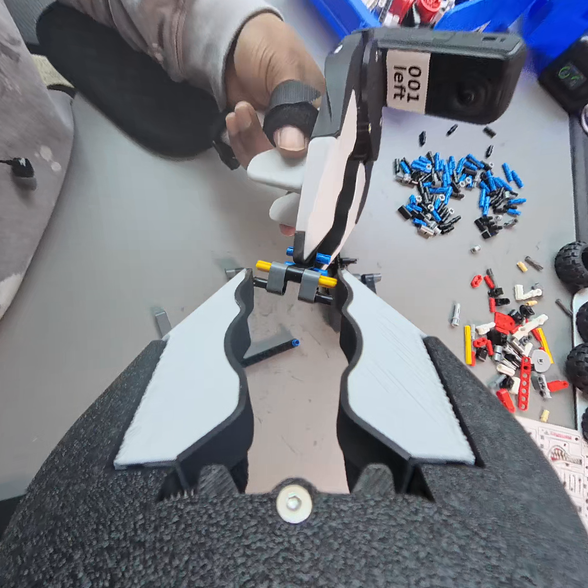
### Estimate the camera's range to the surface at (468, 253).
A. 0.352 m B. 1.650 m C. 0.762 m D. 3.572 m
A

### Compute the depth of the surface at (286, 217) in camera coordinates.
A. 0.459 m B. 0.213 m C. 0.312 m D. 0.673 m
B

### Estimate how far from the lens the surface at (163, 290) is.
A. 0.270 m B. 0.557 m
A

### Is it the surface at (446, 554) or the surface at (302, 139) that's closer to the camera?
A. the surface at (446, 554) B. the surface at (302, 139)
A

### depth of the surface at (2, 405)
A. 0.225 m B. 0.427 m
A

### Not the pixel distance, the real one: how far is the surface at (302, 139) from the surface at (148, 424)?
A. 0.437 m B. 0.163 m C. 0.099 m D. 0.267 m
B

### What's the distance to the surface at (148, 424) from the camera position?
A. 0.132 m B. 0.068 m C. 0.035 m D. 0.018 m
B

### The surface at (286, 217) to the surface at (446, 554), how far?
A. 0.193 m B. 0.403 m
A

